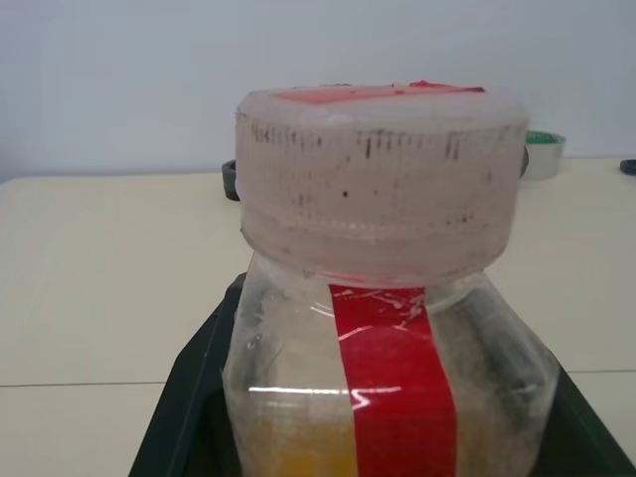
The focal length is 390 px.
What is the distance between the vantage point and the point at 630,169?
484 millimetres

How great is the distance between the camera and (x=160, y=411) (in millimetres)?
61

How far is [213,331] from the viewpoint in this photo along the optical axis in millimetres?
71

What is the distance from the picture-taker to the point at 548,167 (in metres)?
0.481

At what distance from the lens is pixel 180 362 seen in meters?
0.068

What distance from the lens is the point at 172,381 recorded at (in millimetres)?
65

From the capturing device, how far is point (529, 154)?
47.6cm
